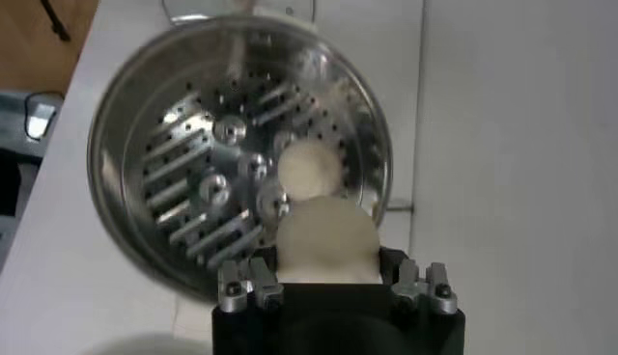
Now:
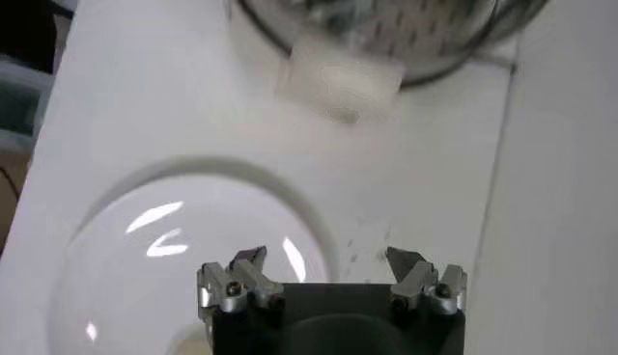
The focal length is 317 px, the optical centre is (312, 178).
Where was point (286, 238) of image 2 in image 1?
out of view
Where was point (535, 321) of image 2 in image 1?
out of view
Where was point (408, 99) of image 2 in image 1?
hidden
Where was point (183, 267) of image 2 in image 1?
out of view
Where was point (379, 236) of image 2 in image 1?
out of view
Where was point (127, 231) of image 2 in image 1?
out of view
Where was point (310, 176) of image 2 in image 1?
hidden
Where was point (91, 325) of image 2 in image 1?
out of view
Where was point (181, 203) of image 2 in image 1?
out of view
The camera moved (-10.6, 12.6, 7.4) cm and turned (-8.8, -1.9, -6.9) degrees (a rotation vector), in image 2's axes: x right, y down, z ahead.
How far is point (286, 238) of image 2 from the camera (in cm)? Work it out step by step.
Match in image 1: out of view, so can't triangulate
Estimated depth ≈ 41.3 cm
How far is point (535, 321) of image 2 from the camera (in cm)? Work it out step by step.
Match in image 1: out of view, so can't triangulate
Estimated depth ≈ 36.4 cm
